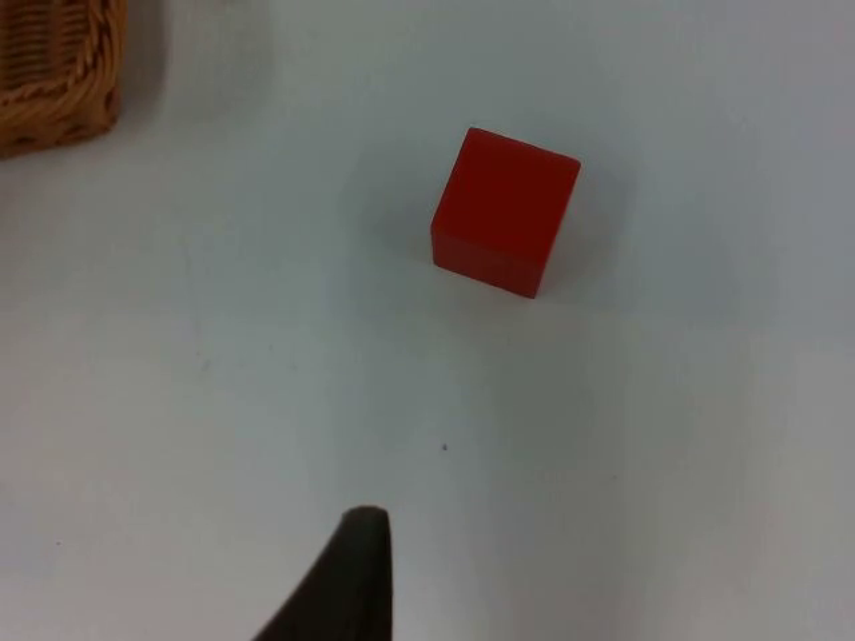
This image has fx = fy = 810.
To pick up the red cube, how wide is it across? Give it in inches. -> Around 1.9 inches
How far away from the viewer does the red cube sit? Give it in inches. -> Around 13.0 inches
